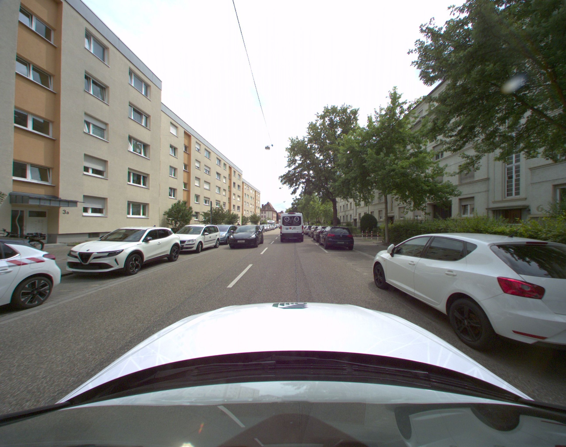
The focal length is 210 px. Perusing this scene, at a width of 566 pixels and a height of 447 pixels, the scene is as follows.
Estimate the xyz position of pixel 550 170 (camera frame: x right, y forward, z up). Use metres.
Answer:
(15.66, 12.58, 3.02)

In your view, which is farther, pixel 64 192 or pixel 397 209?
pixel 397 209

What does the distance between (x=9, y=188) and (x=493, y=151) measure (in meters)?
21.1

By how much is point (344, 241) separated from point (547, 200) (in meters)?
12.5

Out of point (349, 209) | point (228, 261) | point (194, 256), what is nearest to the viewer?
point (228, 261)

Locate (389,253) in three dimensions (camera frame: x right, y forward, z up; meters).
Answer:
(2.32, 4.78, -0.70)

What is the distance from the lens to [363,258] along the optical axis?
9.80 meters

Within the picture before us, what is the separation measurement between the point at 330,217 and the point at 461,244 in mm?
40156

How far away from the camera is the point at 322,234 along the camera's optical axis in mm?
13677

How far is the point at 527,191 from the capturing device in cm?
1398

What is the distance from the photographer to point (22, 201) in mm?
10545

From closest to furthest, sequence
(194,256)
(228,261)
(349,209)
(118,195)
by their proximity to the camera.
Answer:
(228,261)
(194,256)
(118,195)
(349,209)

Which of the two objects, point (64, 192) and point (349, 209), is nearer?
point (64, 192)

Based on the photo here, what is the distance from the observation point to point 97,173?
15.7 meters

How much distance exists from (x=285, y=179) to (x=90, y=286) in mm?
27874

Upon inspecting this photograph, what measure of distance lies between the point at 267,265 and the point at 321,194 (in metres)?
24.0

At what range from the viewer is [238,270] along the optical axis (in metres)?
7.17

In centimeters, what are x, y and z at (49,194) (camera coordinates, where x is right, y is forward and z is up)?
(-1403, 1252, 164)

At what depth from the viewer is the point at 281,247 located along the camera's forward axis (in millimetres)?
14358

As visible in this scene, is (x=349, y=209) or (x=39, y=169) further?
(x=349, y=209)

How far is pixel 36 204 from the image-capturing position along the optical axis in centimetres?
1076

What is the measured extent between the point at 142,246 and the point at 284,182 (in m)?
25.3

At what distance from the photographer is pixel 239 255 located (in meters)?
11.0
